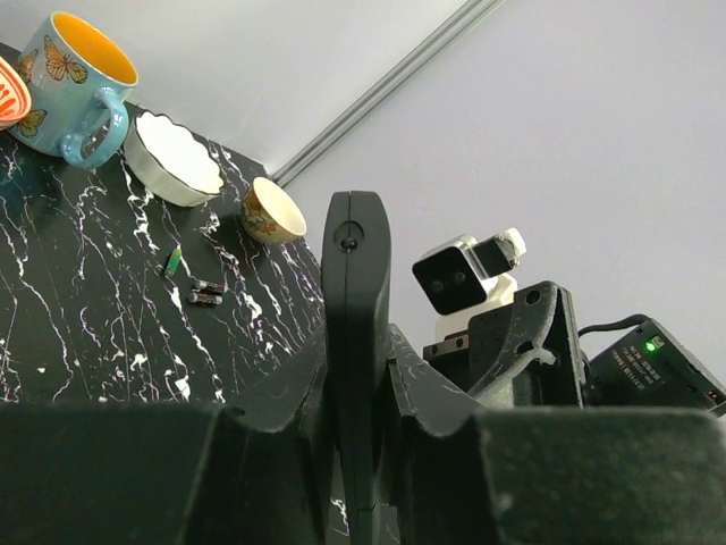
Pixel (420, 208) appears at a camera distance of 0.856 m.
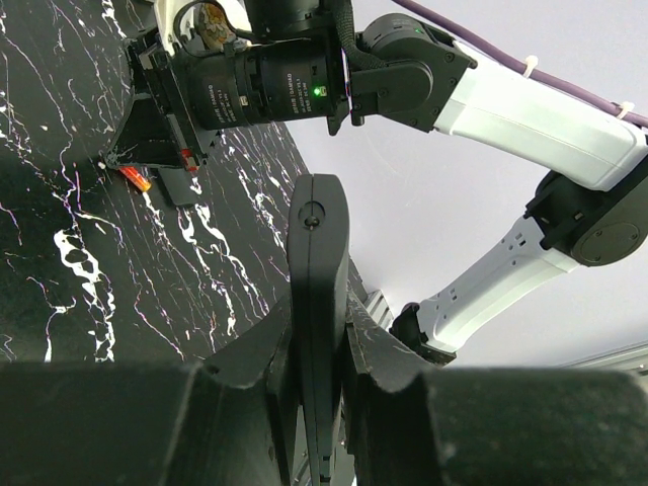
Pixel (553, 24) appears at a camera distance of 0.692 m.
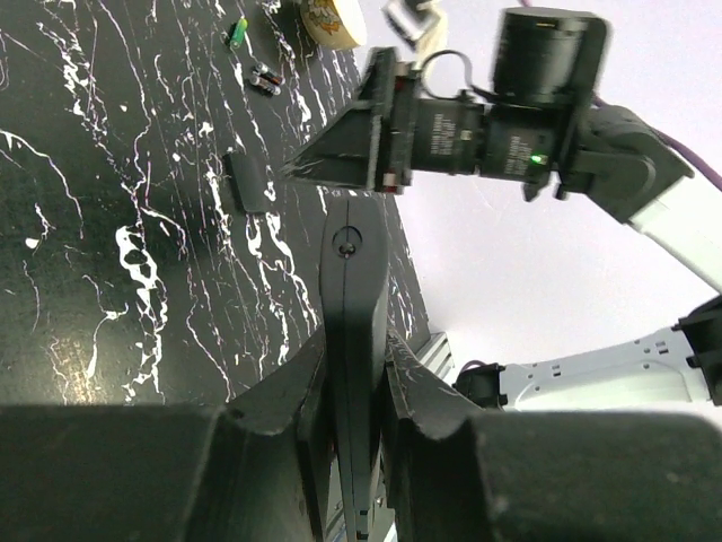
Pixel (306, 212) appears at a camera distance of 0.506 m.
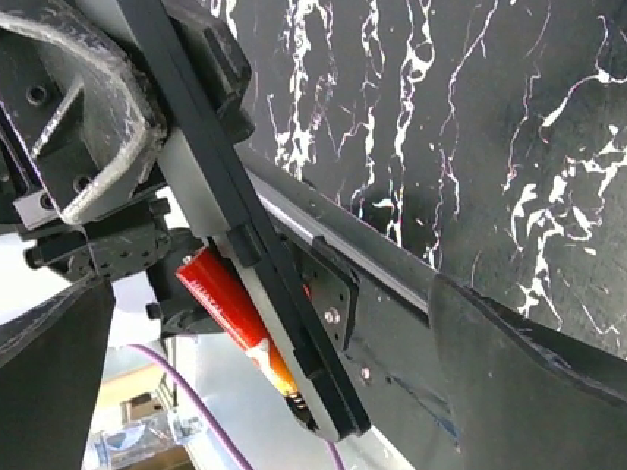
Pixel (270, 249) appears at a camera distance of 0.123 m.
